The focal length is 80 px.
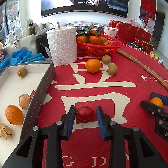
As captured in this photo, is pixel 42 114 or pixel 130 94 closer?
pixel 42 114

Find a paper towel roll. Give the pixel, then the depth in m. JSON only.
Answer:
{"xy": [63, 45], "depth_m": 0.171}

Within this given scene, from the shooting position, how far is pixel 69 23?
119.7 centimetres

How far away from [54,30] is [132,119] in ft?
0.797

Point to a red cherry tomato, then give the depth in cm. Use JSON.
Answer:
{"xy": [85, 112], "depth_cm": 10.4}

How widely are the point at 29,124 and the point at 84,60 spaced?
0.206 meters

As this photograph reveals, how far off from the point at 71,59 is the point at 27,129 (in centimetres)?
19.2

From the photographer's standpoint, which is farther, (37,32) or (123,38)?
(123,38)

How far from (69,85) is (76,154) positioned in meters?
0.128

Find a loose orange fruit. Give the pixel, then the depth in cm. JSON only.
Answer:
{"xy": [93, 65], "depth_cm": 16.7}

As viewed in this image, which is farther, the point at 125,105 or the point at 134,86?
the point at 134,86

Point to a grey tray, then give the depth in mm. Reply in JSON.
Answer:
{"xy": [40, 90], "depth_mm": 122}

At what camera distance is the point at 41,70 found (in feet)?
0.591

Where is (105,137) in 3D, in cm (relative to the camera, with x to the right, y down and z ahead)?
(2.0, 4.9, 6.0)

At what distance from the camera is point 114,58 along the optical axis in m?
0.242

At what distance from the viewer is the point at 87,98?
0.142m

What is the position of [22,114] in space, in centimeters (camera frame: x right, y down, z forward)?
(-10.4, 4.8, 9.6)

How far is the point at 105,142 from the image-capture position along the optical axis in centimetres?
8.9

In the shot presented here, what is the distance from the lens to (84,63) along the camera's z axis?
218mm

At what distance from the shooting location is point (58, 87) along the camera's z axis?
0.158 metres

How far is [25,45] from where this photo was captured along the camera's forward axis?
186mm
